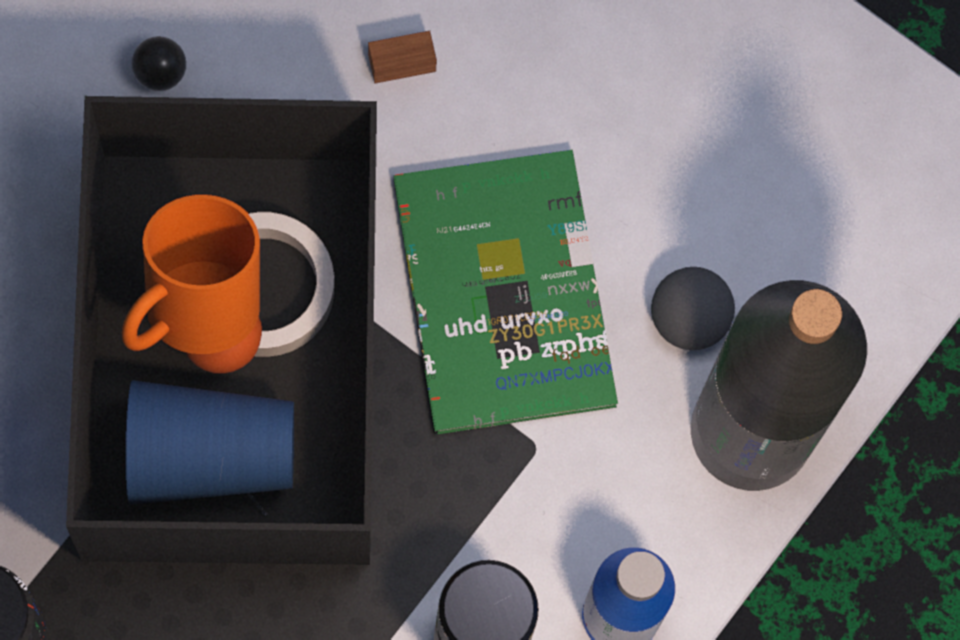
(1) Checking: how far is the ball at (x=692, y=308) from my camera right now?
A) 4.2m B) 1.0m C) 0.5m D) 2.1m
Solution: D
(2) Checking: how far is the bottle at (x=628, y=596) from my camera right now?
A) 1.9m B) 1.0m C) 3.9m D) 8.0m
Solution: A
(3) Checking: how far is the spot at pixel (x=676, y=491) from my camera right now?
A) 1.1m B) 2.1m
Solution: B
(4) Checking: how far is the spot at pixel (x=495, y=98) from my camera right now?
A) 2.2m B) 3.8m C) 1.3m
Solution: A
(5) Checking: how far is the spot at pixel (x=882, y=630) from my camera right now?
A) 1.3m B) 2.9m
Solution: B
